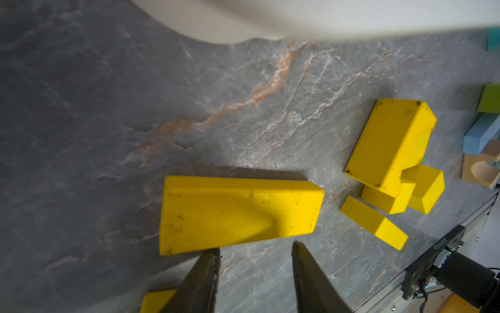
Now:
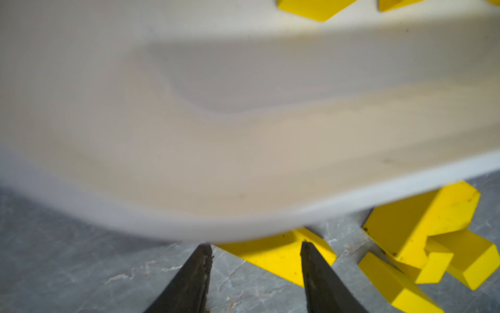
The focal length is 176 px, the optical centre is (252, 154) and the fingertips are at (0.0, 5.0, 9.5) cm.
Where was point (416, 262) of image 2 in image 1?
[393, 191]
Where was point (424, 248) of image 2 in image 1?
[400, 177]
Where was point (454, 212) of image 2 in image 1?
[414, 148]
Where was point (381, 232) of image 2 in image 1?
[364, 168]
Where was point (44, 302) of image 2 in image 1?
out of view
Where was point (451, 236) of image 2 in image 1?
[411, 170]
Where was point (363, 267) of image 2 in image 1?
[345, 210]
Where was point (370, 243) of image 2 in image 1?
[350, 187]
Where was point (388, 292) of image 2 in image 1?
[370, 225]
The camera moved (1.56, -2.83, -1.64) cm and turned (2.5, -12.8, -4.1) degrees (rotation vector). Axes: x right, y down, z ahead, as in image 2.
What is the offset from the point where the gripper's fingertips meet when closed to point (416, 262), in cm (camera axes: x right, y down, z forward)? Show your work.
Match in image 1: (393, 191)
Lens distortion: small
With the camera's turn undone = (393, 191) rotated by (-2.5, 12.8, 4.1) degrees = (471, 224)
Parallax in x = 471 − 416 = 55 px
Pixels from centre = 471 − 252 = 219 px
Depth = (focal length × move right − pixels from centre × move ahead) / parallax = (176 × 1.56 − 219 × (-1.64)) / 55 = (274.56 − (-359.16)) / 55 = 633.72 / 55 = 11.5 cm
Right of the camera ≈ 10.8 cm
Down from the camera ≈ 6.6 cm
From the fingertips = (right, down, depth) − fingertips = (10.8, 6.6, 11.5) − (0.0, 5.0, 9.5) = (10.8, 1.6, 2.0) cm
Between the fingers? no
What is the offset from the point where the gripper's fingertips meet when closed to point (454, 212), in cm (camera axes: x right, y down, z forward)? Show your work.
Match in image 1: (414, 148)
Lens distortion: small
With the camera's turn undone = (414, 148) rotated by (-2.5, 12.8, 4.1) degrees = (507, 172)
Parallax in x = 507 − 454 = 53 px
Pixels from centre = 507 − 252 = 255 px
Depth = (focal length × move right − pixels from centre × move ahead) / parallax = (176 × 1.56 − 255 × (-1.64)) / 53 = (274.56 − (-418.2)) / 53 = 692.76 / 53 = 13.1 cm
Right of the camera ≈ 15.2 cm
Down from the camera ≈ 4.1 cm
From the fingertips = (right, down, depth) − fingertips = (15.2, 4.1, 13.1) − (0.0, 5.0, 9.5) = (15.2, -0.9, 3.6) cm
Between the fingers? no
